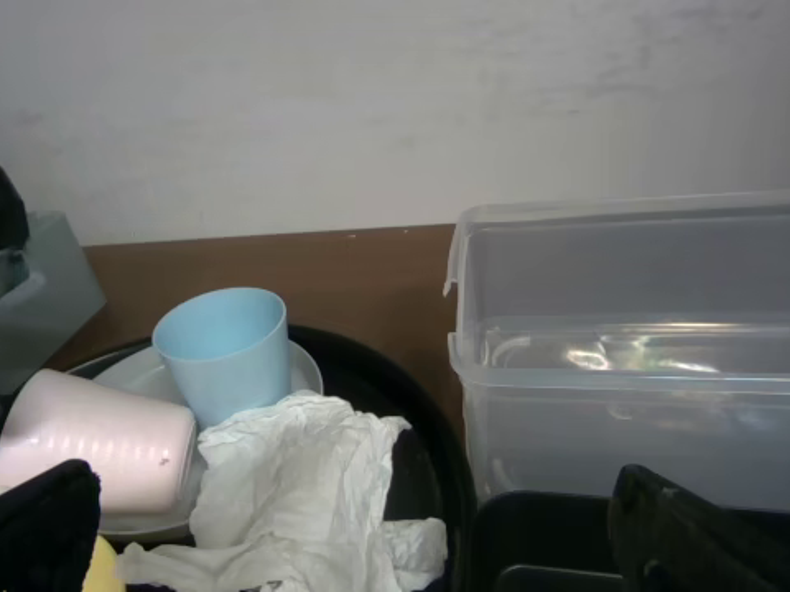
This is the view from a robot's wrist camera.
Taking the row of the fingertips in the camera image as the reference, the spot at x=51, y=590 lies below it.
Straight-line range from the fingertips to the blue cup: 0.266 m.
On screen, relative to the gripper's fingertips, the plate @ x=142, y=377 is higher.
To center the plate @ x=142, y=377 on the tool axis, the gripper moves 0.162 m left and 0.157 m down.
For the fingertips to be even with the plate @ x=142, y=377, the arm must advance 0.273 m.
